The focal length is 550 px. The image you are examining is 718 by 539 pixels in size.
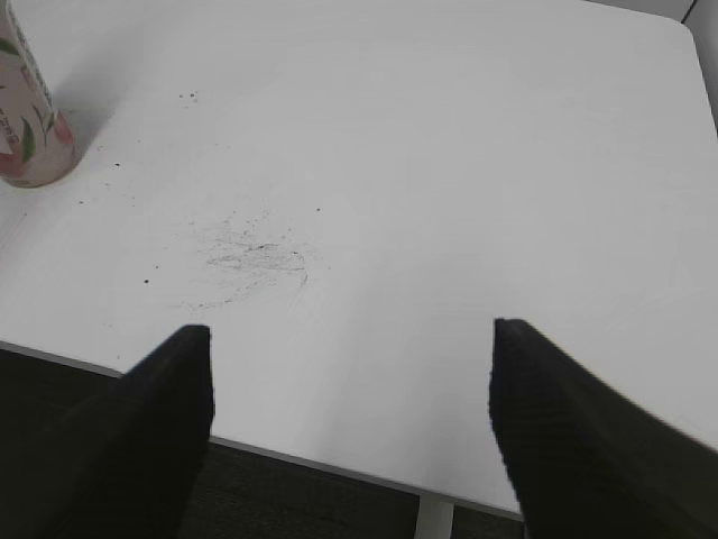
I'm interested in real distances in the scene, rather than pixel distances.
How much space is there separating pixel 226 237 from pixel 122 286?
0.079 meters

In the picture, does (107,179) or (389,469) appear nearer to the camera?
(389,469)

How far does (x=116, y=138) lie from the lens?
0.464 metres

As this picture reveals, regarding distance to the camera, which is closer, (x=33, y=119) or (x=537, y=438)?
(x=537, y=438)

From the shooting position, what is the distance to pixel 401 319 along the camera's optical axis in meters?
0.391

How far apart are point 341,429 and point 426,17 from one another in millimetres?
468

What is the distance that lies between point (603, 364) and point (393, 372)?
148mm

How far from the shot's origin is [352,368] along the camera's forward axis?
365mm

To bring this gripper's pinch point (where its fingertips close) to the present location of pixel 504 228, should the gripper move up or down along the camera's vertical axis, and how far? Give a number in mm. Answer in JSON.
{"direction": "up", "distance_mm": 42}

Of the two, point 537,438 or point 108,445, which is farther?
point 537,438

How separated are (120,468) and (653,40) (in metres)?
0.719

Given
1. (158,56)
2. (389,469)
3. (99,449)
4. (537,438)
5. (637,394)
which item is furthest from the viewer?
(158,56)

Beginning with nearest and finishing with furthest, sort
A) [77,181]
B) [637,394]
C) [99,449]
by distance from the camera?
[99,449]
[637,394]
[77,181]

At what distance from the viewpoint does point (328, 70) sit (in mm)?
546

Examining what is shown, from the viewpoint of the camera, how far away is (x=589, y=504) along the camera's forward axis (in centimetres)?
7.8

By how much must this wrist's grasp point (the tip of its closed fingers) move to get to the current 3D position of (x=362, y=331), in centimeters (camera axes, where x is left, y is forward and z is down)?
(-0.2, 26.1, 3.2)

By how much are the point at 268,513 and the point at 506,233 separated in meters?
0.845

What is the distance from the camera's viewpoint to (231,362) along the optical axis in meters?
0.360

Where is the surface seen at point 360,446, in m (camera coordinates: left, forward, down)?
(0.001, 0.337, 0.120)

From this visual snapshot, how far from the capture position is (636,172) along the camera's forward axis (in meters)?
0.504

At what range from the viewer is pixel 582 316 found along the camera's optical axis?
407 millimetres

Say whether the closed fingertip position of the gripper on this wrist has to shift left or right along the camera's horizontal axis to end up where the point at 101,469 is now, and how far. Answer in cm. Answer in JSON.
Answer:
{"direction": "left", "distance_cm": 3.1}

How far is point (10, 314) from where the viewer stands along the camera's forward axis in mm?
364

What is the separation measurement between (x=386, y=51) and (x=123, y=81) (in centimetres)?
25.7

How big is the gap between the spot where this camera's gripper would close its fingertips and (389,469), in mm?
235

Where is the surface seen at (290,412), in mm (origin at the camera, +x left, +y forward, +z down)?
(45, 345, 102)

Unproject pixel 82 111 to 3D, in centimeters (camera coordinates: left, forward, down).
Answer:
(24.1, 47.9, -11.8)
